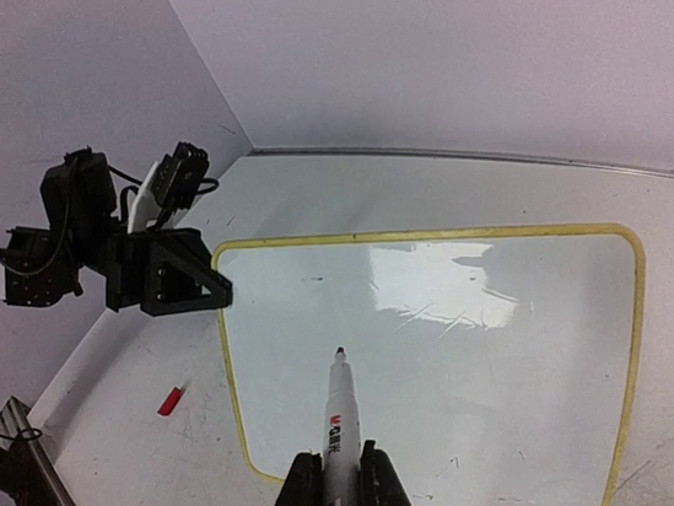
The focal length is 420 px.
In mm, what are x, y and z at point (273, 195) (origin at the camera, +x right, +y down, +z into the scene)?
(-113, -101, 738)

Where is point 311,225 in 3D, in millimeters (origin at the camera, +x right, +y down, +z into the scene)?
(-39, -41, 632)

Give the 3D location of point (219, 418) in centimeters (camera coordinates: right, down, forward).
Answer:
(-13.5, 18.9, 44.8)

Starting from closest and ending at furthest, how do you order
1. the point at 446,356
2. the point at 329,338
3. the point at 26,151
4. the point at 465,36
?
the point at 446,356, the point at 329,338, the point at 465,36, the point at 26,151

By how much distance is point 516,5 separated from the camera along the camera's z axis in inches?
16.48

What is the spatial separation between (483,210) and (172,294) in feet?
1.252

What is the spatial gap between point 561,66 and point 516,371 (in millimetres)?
418

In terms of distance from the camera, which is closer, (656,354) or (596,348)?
(596,348)

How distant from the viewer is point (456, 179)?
577 millimetres

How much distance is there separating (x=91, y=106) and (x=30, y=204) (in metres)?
0.210

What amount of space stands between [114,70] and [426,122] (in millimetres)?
581

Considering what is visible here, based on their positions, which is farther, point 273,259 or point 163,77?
point 163,77

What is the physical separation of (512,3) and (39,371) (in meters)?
0.949

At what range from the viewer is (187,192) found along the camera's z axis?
33.7 cm

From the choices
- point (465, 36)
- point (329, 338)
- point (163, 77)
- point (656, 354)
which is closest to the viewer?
point (329, 338)

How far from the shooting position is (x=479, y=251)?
0.224 metres

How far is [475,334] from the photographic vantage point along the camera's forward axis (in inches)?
9.21

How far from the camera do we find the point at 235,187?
82.4 cm

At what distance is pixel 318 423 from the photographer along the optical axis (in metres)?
0.302

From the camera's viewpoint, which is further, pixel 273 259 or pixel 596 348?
pixel 273 259

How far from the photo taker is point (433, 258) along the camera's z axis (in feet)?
0.776

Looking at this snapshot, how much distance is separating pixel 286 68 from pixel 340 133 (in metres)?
0.162

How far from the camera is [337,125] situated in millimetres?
781
